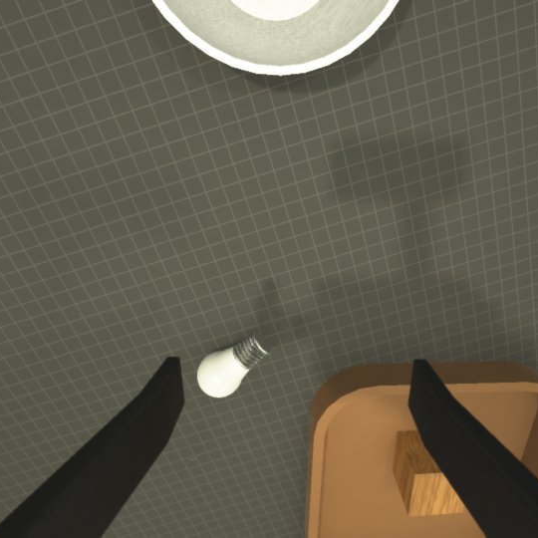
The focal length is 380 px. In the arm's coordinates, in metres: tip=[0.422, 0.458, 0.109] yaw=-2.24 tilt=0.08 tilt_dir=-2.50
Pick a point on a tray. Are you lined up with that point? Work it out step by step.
Tray: at (377, 424)
Going straight down, the gripper lands at: (283, 261)
Gap right in the picture ≈ 0.068 m
Gap up in the picture ≈ -0.126 m
Picture right, in the arm's axes = (cos(yaw), sin(yaw)) = (cos(-2.24), sin(-2.24)) = (-0.620, -0.784)
Picture up, in the arm's axes = (-sin(yaw), cos(yaw)) = (0.784, -0.620)
Move = gap right × picture right + gap up × picture up = 0.068 × (-0.620, -0.784) + (-0.126) × (0.784, -0.620) = (-0.141, 0.025) m
Goal = tip + move = (0.422, 0.458) + (-0.141, 0.025) = (0.281, 0.483) m
Length of the move = √((-0.141)² + 0.025²) = 0.143 m
Lined up (within 0.02 m)? 0.143 ≥ 0.02, so no
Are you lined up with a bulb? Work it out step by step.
Bulb: at (231, 365)
Going straight down, the gripper lands at: (283, 261)
Gap right in the picture ≈ -0.032 m
Gap up in the picture ≈ -0.057 m
Picture right, in the arm's axes = (cos(yaw), sin(yaw)) = (cos(-2.24), sin(-2.24)) = (-0.620, -0.784)
Picture up, in the arm's axes = (-sin(yaw), cos(yaw)) = (0.784, -0.620)
Move = gap right × picture right + gap up × picture up = -0.032 × (-0.620, -0.784) + (-0.057) × (0.784, -0.620) = (-0.025, 0.060) m
Goal = tip + move = (0.422, 0.458) + (-0.025, 0.060) = (0.397, 0.518) m
Length of the move = √((-0.025)² + 0.060²) = 0.065 m
Lined up (within 0.02 m)? 0.065 ≥ 0.02, so no
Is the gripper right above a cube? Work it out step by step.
Cube: at (421, 479)
Going straight down, the gripper lands at: (283, 261)
Gap right in the picture ≈ 0.087 m
Gap up in the picture ≈ -0.135 m
Picture right, in the arm's axes = (cos(yaw), sin(yaw)) = (cos(-2.24), sin(-2.24)) = (-0.620, -0.784)
Picture up, in the arm's axes = (-sin(yaw), cos(yaw)) = (0.784, -0.620)
Move = gap right × picture right + gap up × picture up = 0.087 × (-0.620, -0.784) + (-0.135) × (0.784, -0.620) = (-0.160, 0.015) m
Goal = tip + move = (0.422, 0.458) + (-0.160, 0.015) = (0.262, 0.473) m
Length of the move = √((-0.160)² + 0.015²) = 0.161 m
Lined up (within 0.02 m)? 0.161 ≥ 0.02, so no
